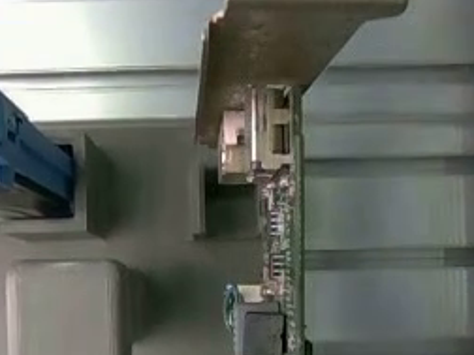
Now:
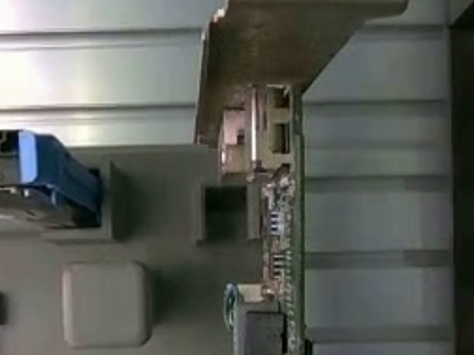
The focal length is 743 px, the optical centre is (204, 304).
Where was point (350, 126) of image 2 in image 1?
[382, 96]
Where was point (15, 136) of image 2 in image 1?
out of view
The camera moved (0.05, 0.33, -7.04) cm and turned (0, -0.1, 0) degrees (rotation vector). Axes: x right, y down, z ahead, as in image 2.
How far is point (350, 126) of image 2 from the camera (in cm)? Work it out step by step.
Same point in image 1: (382, 96)
Lens distortion: small
Corrected for the turn = (382, 96) rotated by (0, 0.1, 0) degrees = (383, 96)
Shift in x = 383 − 350 = 33 px
Pixels from centre = 383 − 204 = 179 px
Depth = (focal length × move right − pixels from centre × move ahead) / shift = (743 × 0.05 − 179 × (-7.04)) / 33 = (37.15 − (-1260.16)) / 33 = 1297.31 / 33 = 39.3 cm
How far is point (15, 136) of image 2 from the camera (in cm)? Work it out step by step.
Same point in image 1: out of view, so can't triangulate
Estimated depth ≈ 23.9 cm
